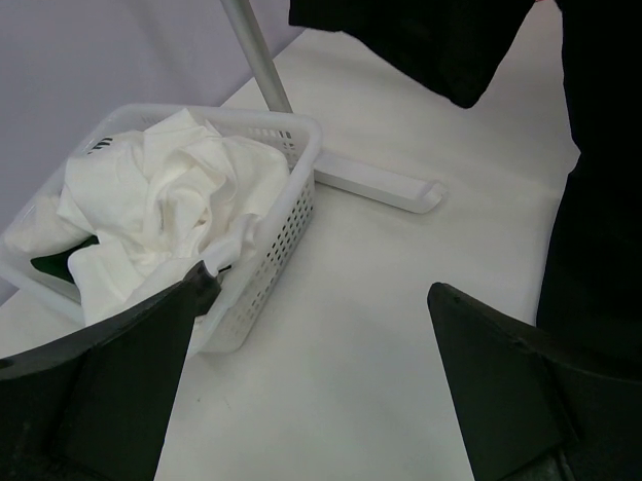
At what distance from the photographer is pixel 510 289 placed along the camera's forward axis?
1.135 feet

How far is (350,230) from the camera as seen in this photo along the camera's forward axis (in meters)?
0.436

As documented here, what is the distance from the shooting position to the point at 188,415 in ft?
1.247

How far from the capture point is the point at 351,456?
315 mm

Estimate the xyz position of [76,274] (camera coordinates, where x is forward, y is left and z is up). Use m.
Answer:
(0.339, 0.208, -0.029)

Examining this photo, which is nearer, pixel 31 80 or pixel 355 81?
pixel 31 80

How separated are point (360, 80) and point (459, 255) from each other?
0.320 metres

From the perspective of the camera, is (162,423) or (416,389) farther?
(416,389)

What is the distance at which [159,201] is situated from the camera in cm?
35.4

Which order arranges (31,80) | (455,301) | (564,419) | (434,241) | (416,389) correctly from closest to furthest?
1. (564,419)
2. (455,301)
3. (416,389)
4. (434,241)
5. (31,80)

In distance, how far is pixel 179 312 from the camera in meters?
0.131

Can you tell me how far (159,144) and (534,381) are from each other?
1.253ft

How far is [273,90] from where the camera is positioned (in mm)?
416

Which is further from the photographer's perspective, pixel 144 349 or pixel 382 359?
pixel 382 359

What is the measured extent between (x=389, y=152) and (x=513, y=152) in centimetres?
13.6

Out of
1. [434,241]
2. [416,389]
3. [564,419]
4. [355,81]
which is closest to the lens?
[564,419]

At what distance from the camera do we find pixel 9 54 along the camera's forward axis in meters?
0.452

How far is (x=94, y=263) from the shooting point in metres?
0.342

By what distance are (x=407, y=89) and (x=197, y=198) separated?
1.091 ft

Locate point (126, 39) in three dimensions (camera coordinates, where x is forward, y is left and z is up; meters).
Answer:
(0.524, 0.257, 0.265)

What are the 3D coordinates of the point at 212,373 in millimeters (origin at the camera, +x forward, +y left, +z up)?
(396, 108, -132)

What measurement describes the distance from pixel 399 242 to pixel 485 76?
0.207 meters

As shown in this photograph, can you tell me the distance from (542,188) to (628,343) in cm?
16.2
